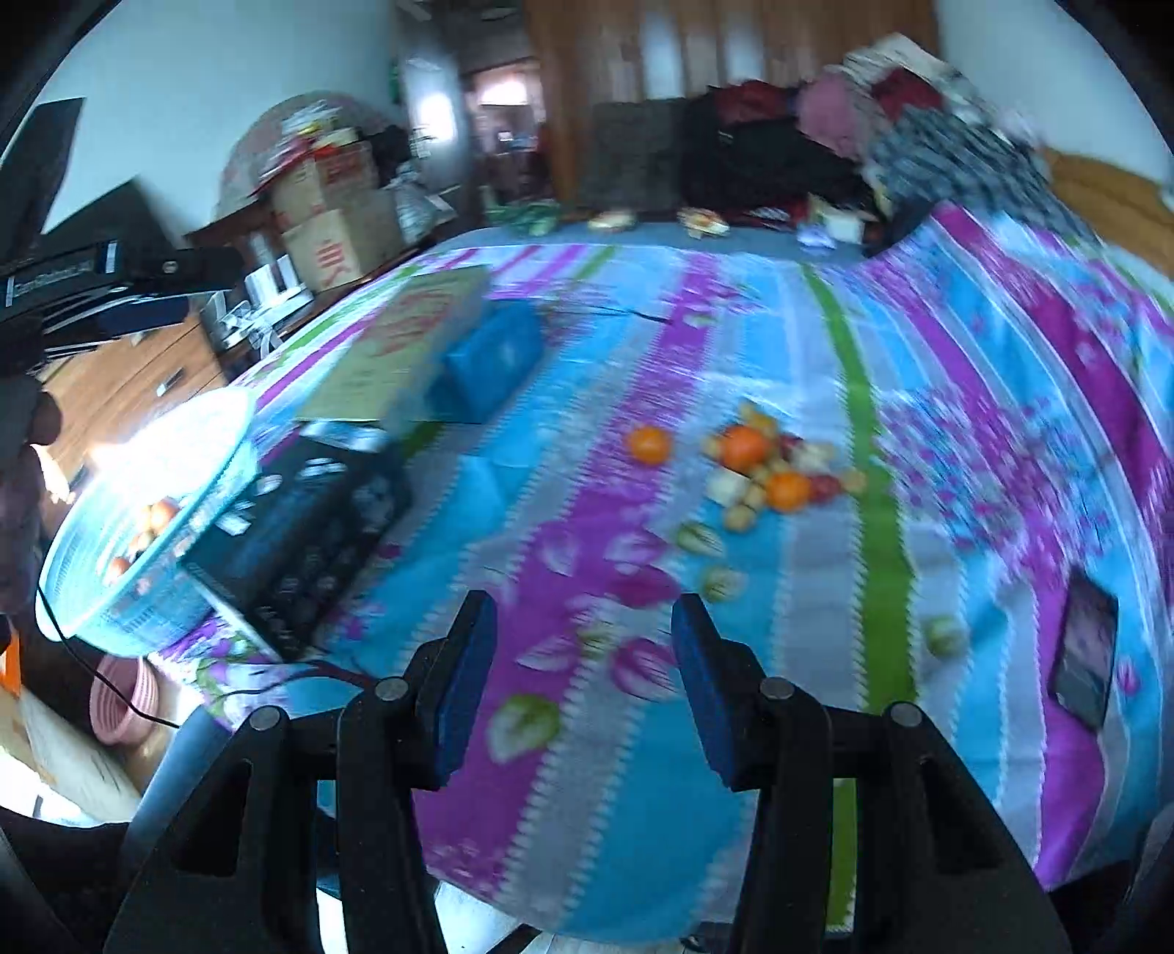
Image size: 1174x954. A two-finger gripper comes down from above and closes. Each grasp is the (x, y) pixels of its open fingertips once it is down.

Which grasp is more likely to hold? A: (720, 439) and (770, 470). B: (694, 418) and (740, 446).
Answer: A

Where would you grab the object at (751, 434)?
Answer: [[714, 443], [765, 473]]

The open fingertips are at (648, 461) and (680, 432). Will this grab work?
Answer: No

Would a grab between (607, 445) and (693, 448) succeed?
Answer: Yes

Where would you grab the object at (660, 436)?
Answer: [[605, 446], [693, 443]]

